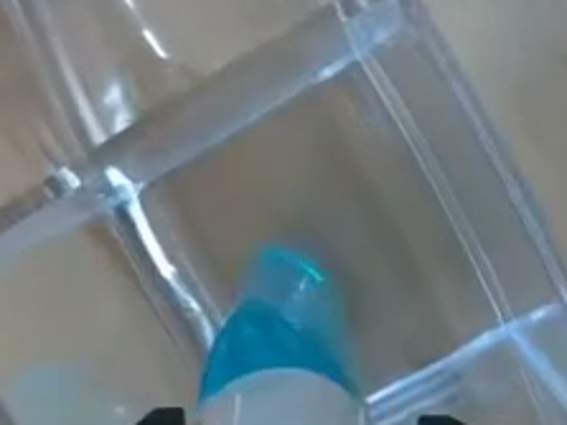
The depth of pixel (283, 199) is 17 cm.
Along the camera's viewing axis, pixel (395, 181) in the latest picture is 17 cm out.
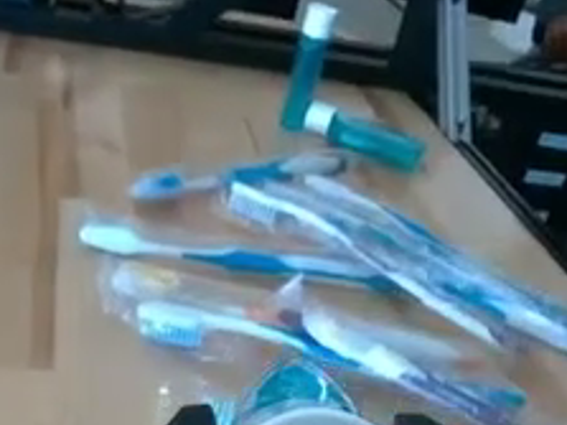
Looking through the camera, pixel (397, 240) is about 40 cm away.
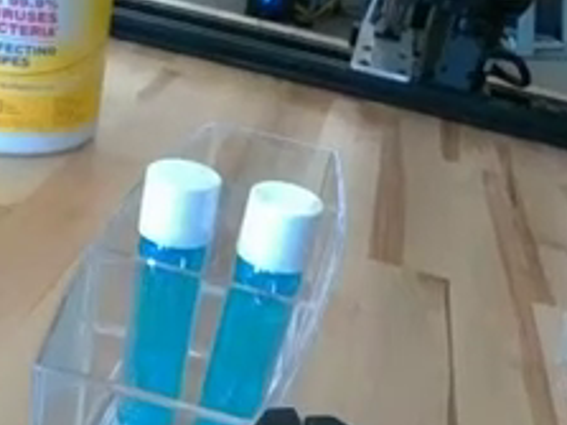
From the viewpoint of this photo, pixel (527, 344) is 39 cm away.
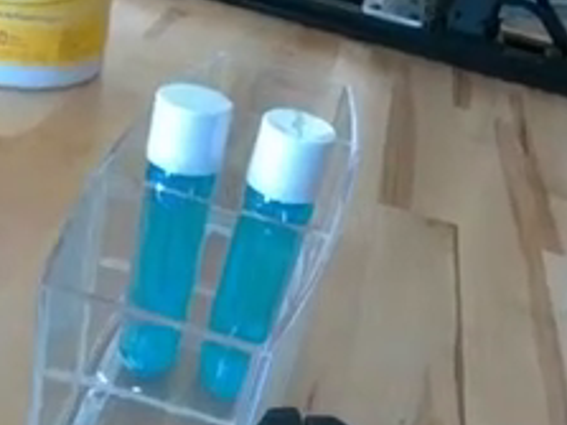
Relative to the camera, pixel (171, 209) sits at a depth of 25 cm.
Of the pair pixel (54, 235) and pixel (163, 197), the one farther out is pixel (54, 235).
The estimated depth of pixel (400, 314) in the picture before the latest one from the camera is 39 cm.
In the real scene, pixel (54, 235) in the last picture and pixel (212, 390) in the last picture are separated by 11 cm, point to point.
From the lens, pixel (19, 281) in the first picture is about 18 cm away.
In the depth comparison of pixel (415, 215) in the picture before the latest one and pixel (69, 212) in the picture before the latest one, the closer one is pixel (69, 212) in the picture before the latest one.
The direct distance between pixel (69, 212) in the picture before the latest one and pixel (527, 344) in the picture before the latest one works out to 23 cm.
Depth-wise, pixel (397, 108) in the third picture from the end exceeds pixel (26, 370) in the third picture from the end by 31 cm.
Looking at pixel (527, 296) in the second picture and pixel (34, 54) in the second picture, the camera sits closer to pixel (527, 296) in the second picture.
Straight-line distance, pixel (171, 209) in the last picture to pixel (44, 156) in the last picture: 17 cm.
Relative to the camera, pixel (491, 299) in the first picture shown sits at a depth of 17 cm.
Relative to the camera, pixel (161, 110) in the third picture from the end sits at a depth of 47 cm.
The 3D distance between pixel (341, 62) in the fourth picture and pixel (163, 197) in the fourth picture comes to 40 cm.
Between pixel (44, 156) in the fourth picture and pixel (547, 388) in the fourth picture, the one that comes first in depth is pixel (547, 388) in the fourth picture.
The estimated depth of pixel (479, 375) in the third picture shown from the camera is 36 cm.
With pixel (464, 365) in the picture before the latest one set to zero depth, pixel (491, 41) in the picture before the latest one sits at 31 cm.
